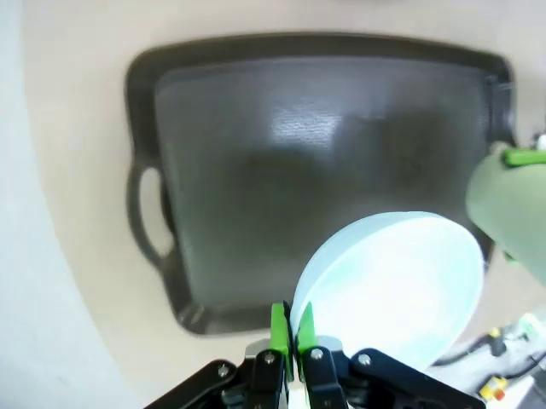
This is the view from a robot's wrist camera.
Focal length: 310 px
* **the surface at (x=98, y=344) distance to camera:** 31.6 cm
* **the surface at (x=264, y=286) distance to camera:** 32.5 cm
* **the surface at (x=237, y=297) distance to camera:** 32.3 cm
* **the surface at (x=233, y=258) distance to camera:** 30.6 cm
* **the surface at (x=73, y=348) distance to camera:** 31.3 cm
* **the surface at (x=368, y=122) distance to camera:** 28.1 cm
